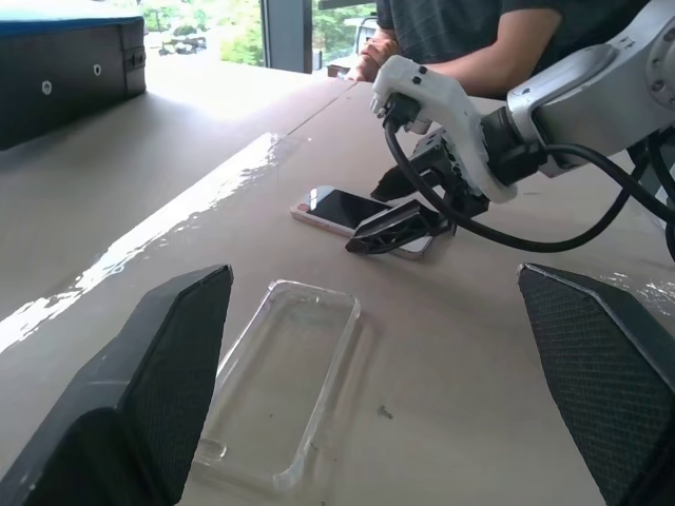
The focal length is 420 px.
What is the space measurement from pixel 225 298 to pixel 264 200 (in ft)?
0.908

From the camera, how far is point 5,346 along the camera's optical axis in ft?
0.749

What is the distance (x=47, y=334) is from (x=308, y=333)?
5.89 inches

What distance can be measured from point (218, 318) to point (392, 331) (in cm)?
17.3

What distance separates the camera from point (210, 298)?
8.7 centimetres

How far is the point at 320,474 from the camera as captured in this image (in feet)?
0.597

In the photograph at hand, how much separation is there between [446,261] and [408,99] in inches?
4.73

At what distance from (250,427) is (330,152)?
0.323 meters

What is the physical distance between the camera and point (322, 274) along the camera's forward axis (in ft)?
0.953

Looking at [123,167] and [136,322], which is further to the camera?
[123,167]

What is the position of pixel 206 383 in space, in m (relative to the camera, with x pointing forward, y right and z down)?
(0.082, -0.026, 0.026)

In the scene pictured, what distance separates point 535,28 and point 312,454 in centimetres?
90.0

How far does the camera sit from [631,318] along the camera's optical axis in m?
0.068

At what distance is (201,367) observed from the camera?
81 mm

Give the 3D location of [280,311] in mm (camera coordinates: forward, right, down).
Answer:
(260, -36, 36)

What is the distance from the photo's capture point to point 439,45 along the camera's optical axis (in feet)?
3.099

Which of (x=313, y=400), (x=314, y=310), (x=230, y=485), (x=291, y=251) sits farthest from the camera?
(x=291, y=251)

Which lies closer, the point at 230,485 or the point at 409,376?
the point at 230,485

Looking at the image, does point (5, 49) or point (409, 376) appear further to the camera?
point (5, 49)

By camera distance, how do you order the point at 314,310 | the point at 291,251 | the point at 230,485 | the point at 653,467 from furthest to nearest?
the point at 291,251
the point at 314,310
the point at 230,485
the point at 653,467

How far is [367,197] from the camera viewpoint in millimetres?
376

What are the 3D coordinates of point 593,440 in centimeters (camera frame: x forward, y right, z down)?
(7.2, 4.5, 3.3)

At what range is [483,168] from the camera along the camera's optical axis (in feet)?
0.832
